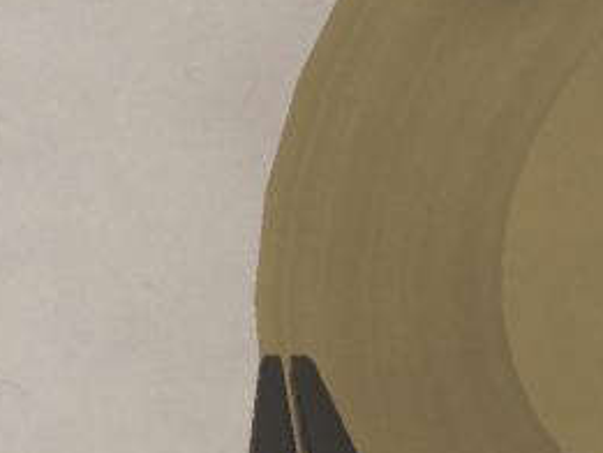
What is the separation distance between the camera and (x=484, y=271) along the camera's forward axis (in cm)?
17.7

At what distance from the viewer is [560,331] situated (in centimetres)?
18.4

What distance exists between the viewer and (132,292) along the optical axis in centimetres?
17.6

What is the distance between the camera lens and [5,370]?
179 millimetres

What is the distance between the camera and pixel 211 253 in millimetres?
175

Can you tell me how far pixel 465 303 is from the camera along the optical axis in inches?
6.96
